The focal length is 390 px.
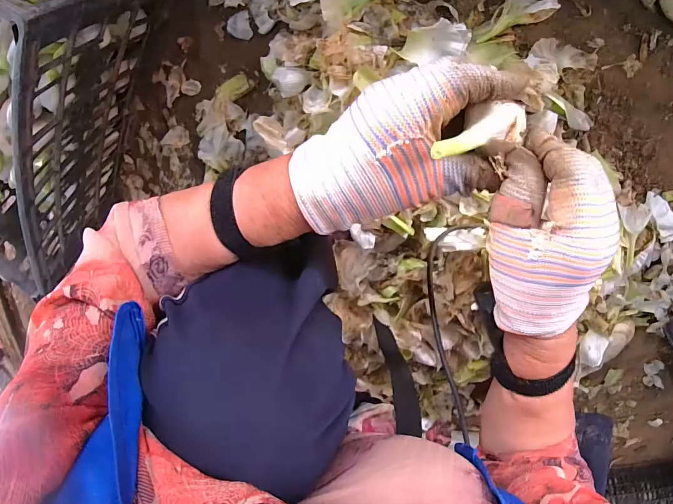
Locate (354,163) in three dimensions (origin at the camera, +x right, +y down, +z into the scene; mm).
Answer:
(9, -49, 213)

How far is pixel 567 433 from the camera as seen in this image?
0.269 metres

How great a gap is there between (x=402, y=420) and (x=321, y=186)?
0.968ft

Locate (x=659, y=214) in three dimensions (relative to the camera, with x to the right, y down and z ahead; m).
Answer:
(0.416, -0.050, 0.369)

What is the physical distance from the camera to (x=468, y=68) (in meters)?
0.182

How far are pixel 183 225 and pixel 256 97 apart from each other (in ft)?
0.945

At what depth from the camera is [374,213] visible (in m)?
0.233

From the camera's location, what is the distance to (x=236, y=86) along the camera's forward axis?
47.5 cm

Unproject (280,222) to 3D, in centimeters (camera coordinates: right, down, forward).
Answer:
(-3.7, -1.9, 24.8)

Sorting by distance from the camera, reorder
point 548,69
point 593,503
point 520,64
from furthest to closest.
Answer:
point 520,64 > point 548,69 > point 593,503

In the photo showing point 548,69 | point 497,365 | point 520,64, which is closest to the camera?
point 497,365

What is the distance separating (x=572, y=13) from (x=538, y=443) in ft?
1.481

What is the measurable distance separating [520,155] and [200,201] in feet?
0.708

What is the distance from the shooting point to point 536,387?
0.245 m

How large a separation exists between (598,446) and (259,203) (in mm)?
488

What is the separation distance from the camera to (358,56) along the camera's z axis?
0.345 metres

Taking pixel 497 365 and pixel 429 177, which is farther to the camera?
pixel 497 365

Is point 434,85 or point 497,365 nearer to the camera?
point 434,85

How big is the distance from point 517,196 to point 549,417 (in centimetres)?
18.9

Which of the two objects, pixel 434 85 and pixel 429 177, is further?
pixel 429 177

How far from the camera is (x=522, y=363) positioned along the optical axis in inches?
9.50

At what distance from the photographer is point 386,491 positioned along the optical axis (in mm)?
198

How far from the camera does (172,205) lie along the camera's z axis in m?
0.272
